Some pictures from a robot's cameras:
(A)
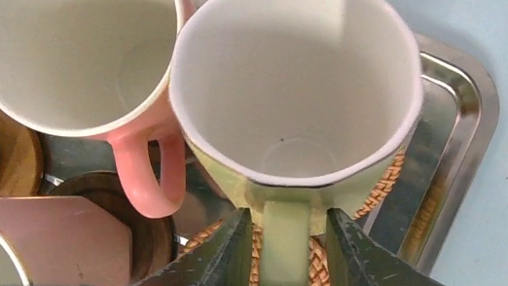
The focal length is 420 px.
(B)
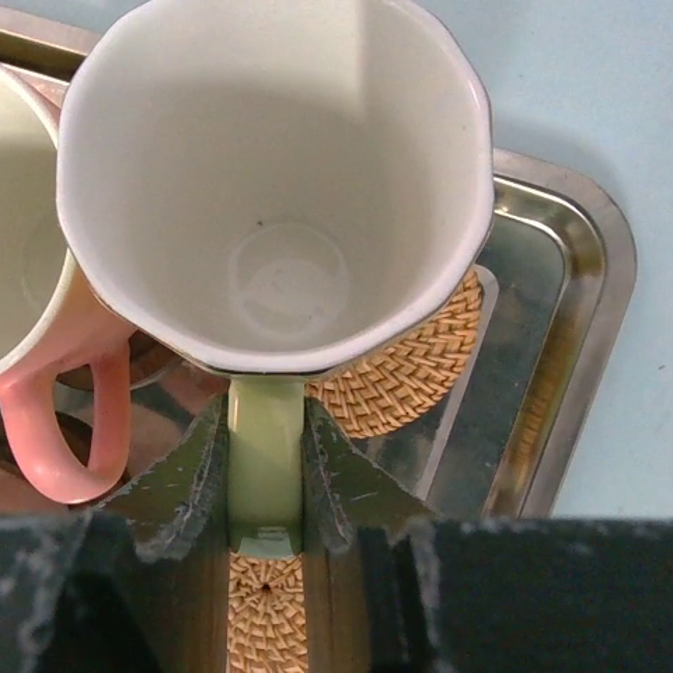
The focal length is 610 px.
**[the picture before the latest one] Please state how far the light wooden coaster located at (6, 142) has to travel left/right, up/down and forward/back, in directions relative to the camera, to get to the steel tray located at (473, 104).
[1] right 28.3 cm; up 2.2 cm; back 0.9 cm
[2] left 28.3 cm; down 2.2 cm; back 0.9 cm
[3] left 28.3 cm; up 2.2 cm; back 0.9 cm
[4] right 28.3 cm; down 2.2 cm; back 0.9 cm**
[1] right 28.3 cm; up 2.2 cm; back 0.9 cm

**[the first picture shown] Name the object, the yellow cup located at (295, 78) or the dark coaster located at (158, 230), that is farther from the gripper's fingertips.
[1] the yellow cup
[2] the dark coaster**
[2] the dark coaster

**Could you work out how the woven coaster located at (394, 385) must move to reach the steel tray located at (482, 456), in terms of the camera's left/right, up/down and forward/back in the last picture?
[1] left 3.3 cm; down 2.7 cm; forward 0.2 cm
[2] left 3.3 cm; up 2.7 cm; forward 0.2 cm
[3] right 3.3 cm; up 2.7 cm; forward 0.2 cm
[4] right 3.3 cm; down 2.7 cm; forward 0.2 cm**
[4] right 3.3 cm; down 2.7 cm; forward 0.2 cm

